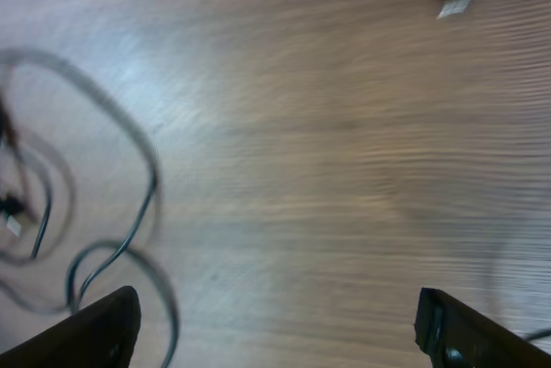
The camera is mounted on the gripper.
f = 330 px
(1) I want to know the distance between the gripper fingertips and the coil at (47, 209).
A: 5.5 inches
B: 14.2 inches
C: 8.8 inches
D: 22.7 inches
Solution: C
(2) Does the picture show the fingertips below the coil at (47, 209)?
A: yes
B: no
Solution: A
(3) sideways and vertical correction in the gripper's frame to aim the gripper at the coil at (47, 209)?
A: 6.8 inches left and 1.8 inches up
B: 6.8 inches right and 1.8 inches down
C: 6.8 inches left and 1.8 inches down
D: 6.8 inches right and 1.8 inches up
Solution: C
